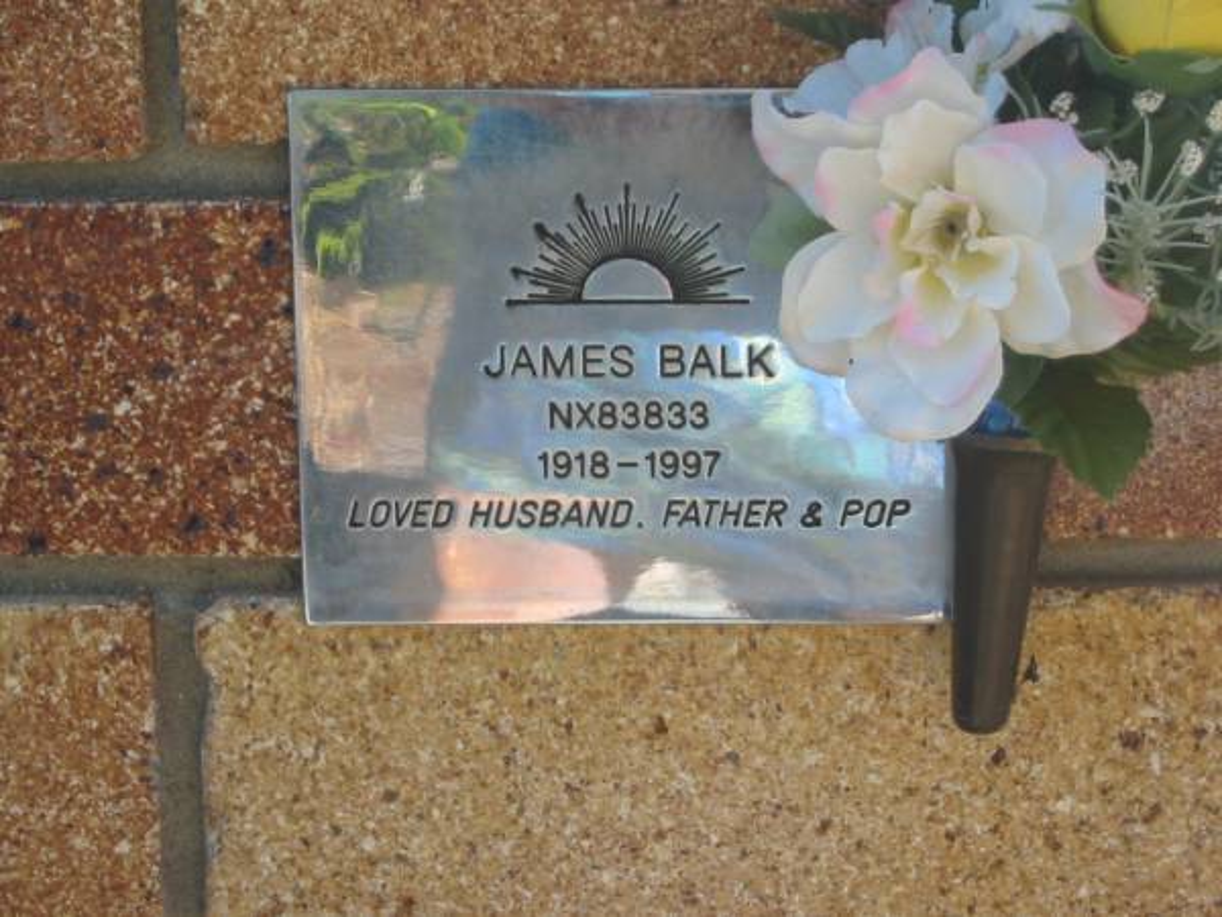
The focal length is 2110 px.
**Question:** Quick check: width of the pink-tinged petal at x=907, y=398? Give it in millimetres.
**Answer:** 27 millimetres

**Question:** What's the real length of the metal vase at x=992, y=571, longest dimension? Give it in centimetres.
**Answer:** 6.8 centimetres

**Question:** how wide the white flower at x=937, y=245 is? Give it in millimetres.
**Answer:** 69 millimetres

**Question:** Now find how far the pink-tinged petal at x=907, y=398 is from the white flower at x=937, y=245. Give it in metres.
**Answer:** 0.031 metres

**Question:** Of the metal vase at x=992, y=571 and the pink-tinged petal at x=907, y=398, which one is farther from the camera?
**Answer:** the metal vase

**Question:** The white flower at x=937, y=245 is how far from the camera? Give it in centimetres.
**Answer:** 40.5 centimetres

